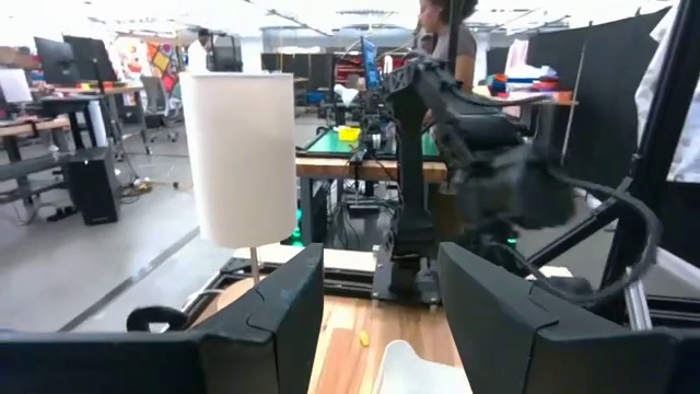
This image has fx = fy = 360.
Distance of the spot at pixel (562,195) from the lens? Looks like 32.4cm.
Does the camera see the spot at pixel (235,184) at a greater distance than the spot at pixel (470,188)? yes
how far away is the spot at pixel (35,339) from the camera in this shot The camera is 3.5cm from the spot at pixel (35,339).
